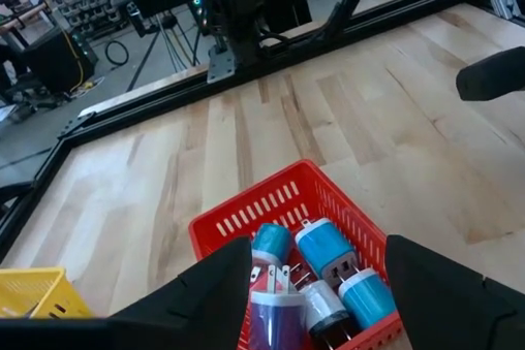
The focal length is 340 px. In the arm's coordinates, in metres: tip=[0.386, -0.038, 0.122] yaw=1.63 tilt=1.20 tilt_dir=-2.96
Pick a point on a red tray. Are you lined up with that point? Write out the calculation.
Red tray: pixel (363, 224)
Where the gripper would land, going straight down: below the picture
Offset right in the picture ≈ 0.013 m
Offset up in the picture ≈ 0.077 m
Picture right, in the arm's axes = (cos(yaw), sin(yaw)) = (cos(1.63), sin(1.63)) = (-0.059, 0.998)
Picture up, in the arm's axes = (-sin(yaw), cos(yaw)) = (-0.998, -0.059)
Move = offset right * picture right + offset up * picture up = 0.013 * (-0.059, 0.998) + 0.077 * (-0.998, -0.059) = (-0.078, 0.008) m
New position = tip + move = (0.386, -0.038) + (-0.078, 0.008) = (0.308, -0.030) m
Distance to move = sqrt((-0.078)^2 + 0.008^2) = 0.078 m
Lined up (within 0.02 m)? 0.078 >= 0.02, so no
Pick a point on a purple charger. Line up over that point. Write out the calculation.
Purple charger: pixel (270, 317)
Where the gripper would land, going straight down: below the picture
Offset right in the picture ≈ -0.050 m
Offset up in the picture ≈ 0.024 m
Picture right, in the arm's axes = (cos(yaw), sin(yaw)) = (cos(1.63), sin(1.63)) = (-0.059, 0.998)
Picture up, in the arm's axes = (-sin(yaw), cos(yaw)) = (-0.998, -0.059)
Move = offset right * picture right + offset up * picture up = -0.050 * (-0.059, 0.998) + 0.024 * (-0.998, -0.059) = (-0.021, -0.051) m
New position = tip + move = (0.386, -0.038) + (-0.021, -0.051) = (0.365, -0.089) m
Distance to move = sqrt((-0.021)^2 + (-0.051)^2) = 0.055 m
Lined up before moving (within 0.02 m)? 0.055 >= 0.02, so no
